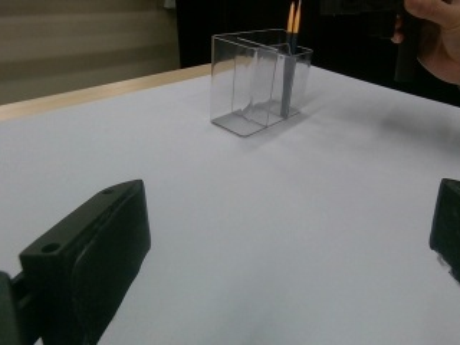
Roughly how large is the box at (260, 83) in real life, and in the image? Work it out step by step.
Physical span: about 13.0 cm
Opposite edges: (260, 30), (260, 130)
Apparent span = 130 - 30 = 100 px
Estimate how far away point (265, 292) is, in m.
0.195
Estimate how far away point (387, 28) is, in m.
0.372
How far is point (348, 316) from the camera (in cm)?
18.7
